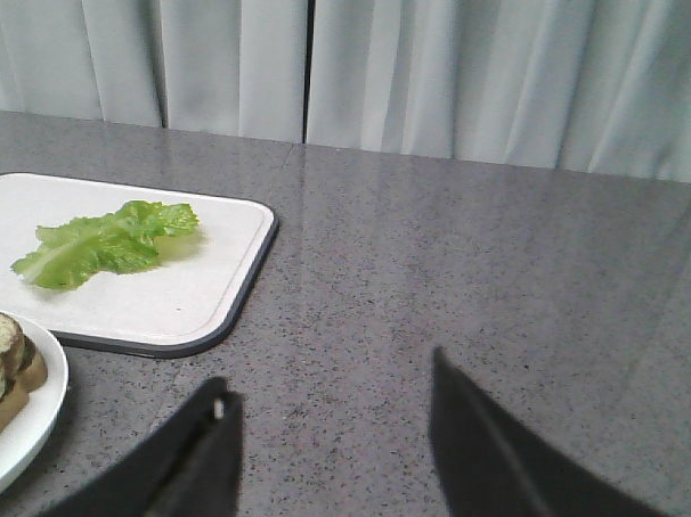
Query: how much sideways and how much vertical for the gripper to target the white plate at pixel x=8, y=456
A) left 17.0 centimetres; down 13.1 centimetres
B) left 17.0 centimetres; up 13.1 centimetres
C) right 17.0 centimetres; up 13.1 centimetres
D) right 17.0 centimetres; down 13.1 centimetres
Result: A) left 17.0 centimetres; down 13.1 centimetres
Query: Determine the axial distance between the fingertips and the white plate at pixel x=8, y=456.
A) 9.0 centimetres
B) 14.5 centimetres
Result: B) 14.5 centimetres
